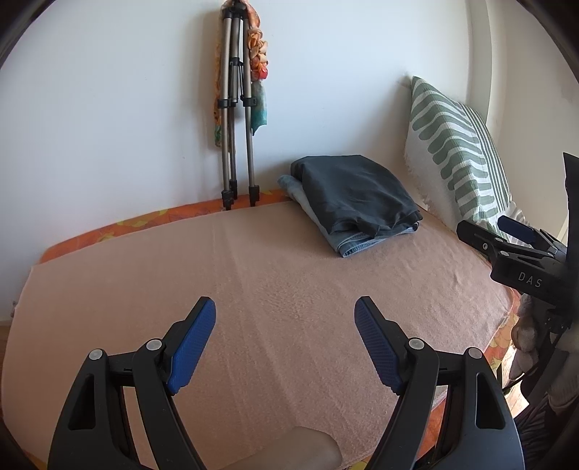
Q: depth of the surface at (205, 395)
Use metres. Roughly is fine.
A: 0.19 m
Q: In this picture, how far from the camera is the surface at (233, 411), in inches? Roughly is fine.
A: 7 in
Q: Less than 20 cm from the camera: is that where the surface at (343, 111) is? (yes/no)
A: no
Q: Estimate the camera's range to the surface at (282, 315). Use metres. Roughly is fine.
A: 0.29 m
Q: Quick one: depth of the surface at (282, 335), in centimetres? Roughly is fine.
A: 26 cm
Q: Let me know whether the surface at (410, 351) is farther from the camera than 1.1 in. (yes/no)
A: yes
